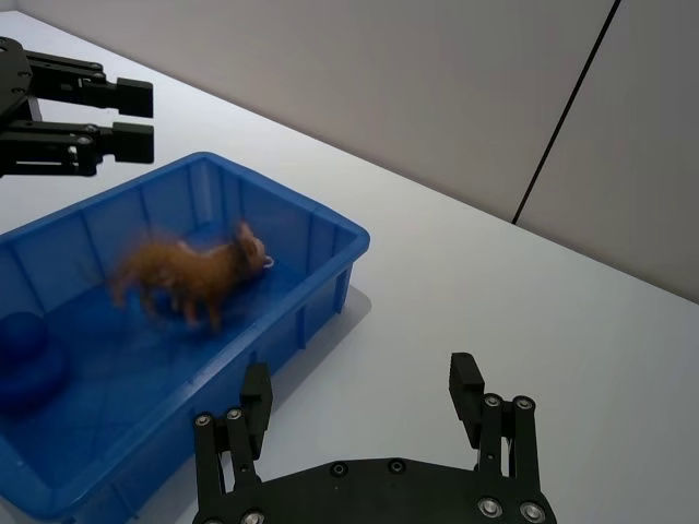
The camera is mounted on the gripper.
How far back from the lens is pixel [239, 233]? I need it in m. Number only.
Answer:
0.361
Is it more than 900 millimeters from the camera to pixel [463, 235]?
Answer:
No
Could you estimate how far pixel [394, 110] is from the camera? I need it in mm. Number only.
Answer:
497
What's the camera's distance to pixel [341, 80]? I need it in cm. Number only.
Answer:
51.5
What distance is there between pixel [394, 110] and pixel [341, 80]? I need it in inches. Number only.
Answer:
3.1
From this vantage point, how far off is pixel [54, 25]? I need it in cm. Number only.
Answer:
74.2
